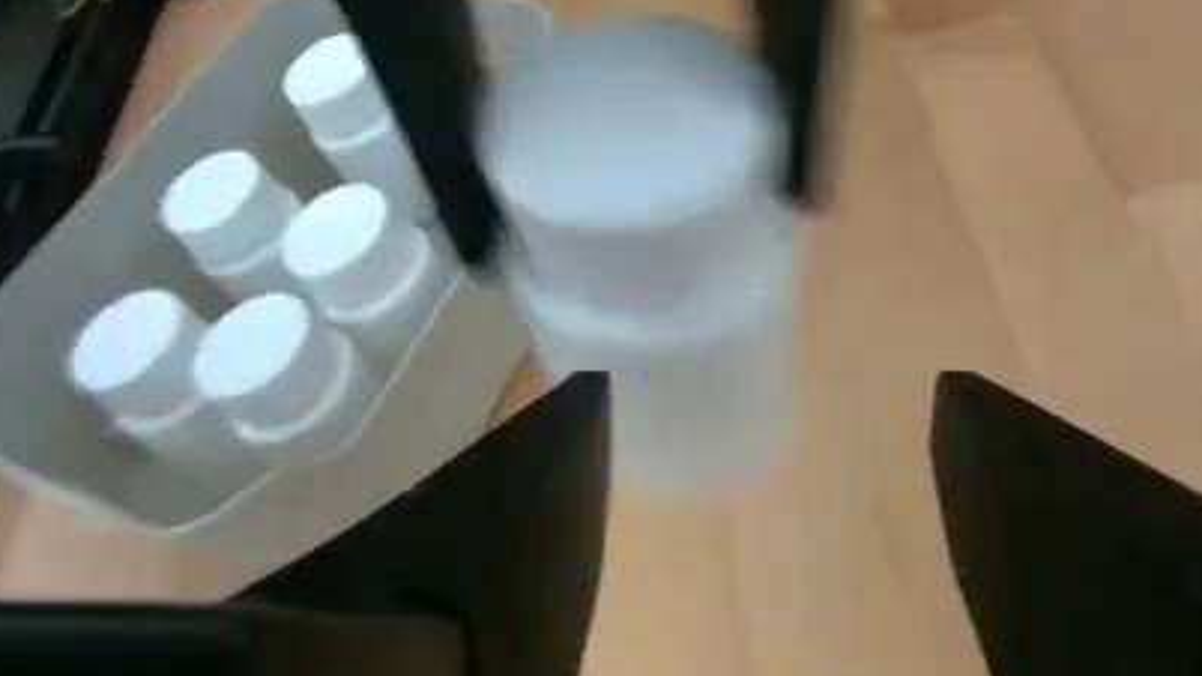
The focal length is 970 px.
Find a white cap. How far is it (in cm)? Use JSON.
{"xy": [127, 369], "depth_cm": 27.6}
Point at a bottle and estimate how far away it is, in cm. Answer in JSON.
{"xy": [225, 207], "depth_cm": 30.9}
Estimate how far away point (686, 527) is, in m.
0.279
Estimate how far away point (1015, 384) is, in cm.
27.9
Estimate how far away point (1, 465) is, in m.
0.258
